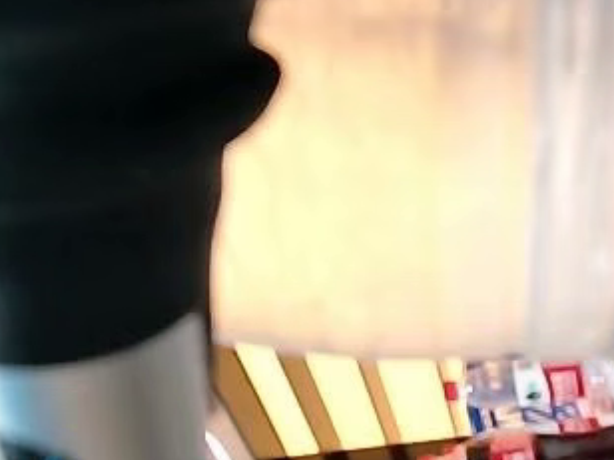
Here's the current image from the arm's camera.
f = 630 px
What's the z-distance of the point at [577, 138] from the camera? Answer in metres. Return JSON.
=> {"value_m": 0.122}
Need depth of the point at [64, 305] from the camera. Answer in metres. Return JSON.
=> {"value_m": 0.067}
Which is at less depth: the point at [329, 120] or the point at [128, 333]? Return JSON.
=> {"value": "point at [128, 333]"}
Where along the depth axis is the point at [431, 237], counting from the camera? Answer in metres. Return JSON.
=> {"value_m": 0.138}
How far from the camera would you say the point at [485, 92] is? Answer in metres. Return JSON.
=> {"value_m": 0.127}
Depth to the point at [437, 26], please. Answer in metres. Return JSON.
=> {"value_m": 0.129}
